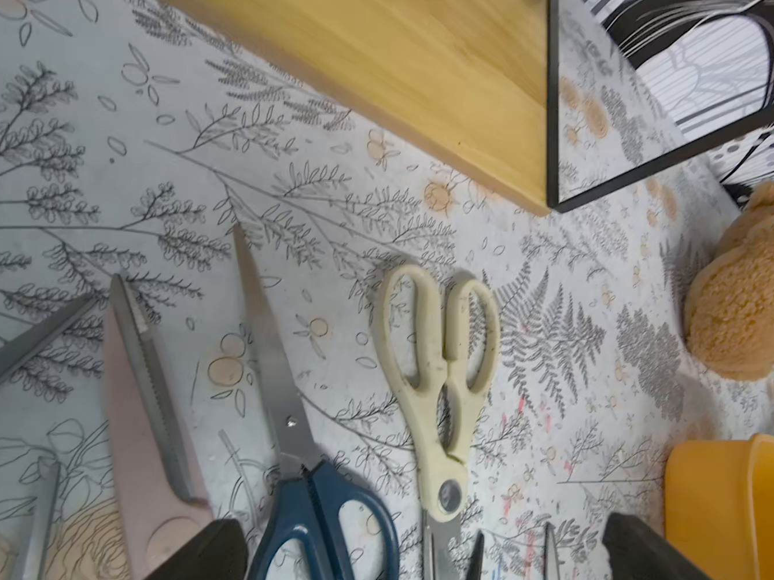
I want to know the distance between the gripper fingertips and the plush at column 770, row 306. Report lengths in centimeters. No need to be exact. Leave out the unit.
40
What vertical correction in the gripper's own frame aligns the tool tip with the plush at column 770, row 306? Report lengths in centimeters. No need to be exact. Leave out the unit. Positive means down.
6
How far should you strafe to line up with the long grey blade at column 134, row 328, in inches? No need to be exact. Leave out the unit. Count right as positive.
-4
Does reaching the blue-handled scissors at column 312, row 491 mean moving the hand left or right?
left
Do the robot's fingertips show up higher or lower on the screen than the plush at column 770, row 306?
lower
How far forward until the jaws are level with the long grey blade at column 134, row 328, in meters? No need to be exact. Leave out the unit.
0.06
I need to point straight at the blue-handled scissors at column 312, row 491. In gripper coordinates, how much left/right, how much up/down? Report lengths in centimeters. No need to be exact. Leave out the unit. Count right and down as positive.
[-4, 5]
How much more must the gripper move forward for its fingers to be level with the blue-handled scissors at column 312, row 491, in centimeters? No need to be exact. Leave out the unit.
5
